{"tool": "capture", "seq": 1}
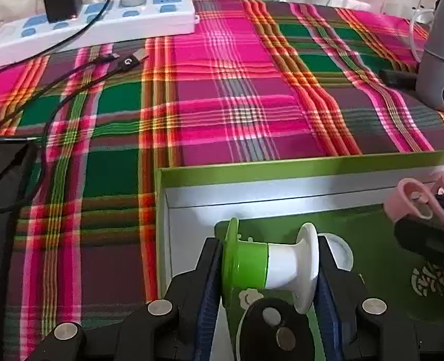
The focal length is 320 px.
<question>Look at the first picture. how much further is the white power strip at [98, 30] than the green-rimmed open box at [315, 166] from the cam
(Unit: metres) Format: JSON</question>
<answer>{"result_m": 0.126}</answer>
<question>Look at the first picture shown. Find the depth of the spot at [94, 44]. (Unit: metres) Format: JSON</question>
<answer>{"result_m": 0.303}</answer>
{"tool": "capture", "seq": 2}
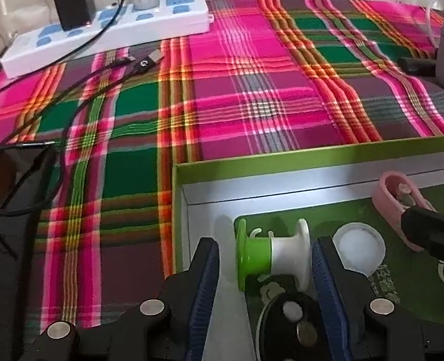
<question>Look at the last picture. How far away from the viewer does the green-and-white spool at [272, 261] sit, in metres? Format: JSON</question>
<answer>{"result_m": 0.132}</answer>
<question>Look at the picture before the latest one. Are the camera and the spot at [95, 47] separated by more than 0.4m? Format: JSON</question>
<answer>{"result": false}</answer>
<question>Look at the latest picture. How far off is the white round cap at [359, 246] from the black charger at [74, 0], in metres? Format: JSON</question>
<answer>{"result_m": 0.350}</answer>
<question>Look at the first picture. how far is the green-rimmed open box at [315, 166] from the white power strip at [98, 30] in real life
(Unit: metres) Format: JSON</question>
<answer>{"result_m": 0.269}</answer>
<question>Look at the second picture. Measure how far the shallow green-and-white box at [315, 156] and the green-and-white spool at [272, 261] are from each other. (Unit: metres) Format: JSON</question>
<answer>{"result_m": 0.061}</answer>
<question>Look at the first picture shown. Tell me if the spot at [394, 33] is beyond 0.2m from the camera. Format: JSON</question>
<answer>{"result": true}</answer>
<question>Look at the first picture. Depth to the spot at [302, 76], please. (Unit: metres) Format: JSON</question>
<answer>{"result_m": 0.278}</answer>
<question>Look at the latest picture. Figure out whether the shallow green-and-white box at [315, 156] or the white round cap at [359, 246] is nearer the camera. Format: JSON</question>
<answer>{"result": "white round cap"}</answer>
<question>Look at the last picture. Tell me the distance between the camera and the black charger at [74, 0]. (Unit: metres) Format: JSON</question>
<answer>{"result_m": 0.280}</answer>
